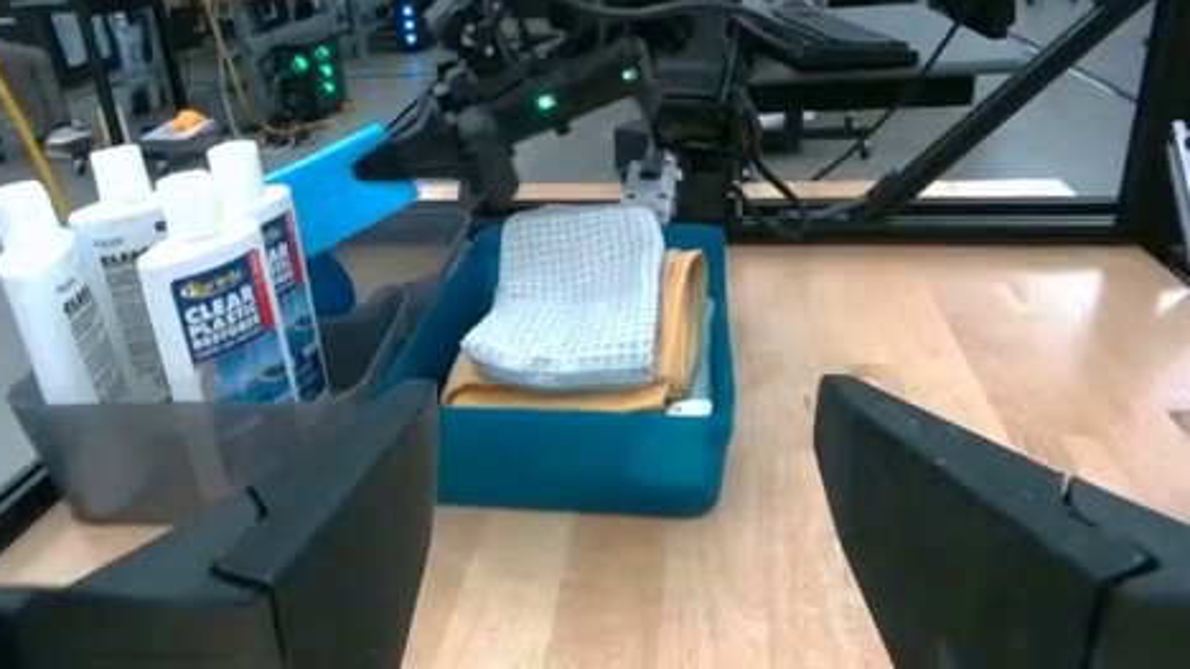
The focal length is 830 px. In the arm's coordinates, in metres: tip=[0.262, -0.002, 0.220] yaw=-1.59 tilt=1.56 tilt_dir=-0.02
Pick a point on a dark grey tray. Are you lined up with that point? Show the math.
Dark grey tray: pixel (212, 443)
Going straight down, the gripper lands: below the picture
Error right in the picture ≈ -0.189 m
Error up in the picture ≈ 0.261 m
Picture right, in the arm's axes = (cos(yaw), sin(yaw)) = (cos(-1.59), sin(-1.59)) = (-0.019, -1.000)
Picture up, in the arm's axes = (-sin(yaw), cos(yaw)) = (1.000, -0.019)
Move = error right × picture right + error up × picture up = -0.189 × (-0.019, -1.000) + 0.261 × (1.000, -0.019) = (0.265, 0.184) m
New position = tip + move = (0.262, -0.002) + (0.265, 0.184) = (0.527, 0.182) m
Distance to move = √(0.265² + 0.184²) = 0.323 m
Lined up (within 0.02 m)? 0.323 ≥ 0.02, so no
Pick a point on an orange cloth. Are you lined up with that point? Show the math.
Orange cloth: pixel (685, 316)
Going straight down, the gripper lands: below the picture
Error right in the picture ≈ 0.068 m
Error up in the picture ≈ 0.375 m
Picture right, in the arm's axes = (cos(yaw), sin(yaw)) = (cos(-1.59), sin(-1.59)) = (-0.019, -1.000)
Picture up, in the arm's axes = (-sin(yaw), cos(yaw)) = (1.000, -0.019)
Move = error right × picture right + error up × picture up = 0.068 × (-0.019, -1.000) + 0.375 × (1.000, -0.019) = (0.374, -0.075) m
New position = tip + move = (0.262, -0.002) + (0.374, -0.075) = (0.636, -0.077) m
Distance to move = √(0.374² + (-0.075)²) = 0.381 m
Lined up (within 0.02 m)? 0.381 ≥ 0.02, so no
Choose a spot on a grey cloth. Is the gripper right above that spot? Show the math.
Grey cloth: pixel (565, 298)
Going straight down, the gripper lands: below the picture
Error right in the picture ≈ -0.006 m
Error up in the picture ≈ 0.381 m
Picture right, in the arm's axes = (cos(yaw), sin(yaw)) = (cos(-1.59), sin(-1.59)) = (-0.019, -1.000)
Picture up, in the arm's axes = (-sin(yaw), cos(yaw)) = (1.000, -0.019)
Move = error right × picture right + error up × picture up = -0.006 × (-0.019, -1.000) + 0.381 × (1.000, -0.019) = (0.381, -0.001) m
New position = tip + move = (0.262, -0.002) + (0.381, -0.001) = (0.643, -0.003) m
Distance to move = √(0.381² + (-0.001)²) = 0.381 m
Lined up (within 0.02 m)? 0.381 ≥ 0.02, so no
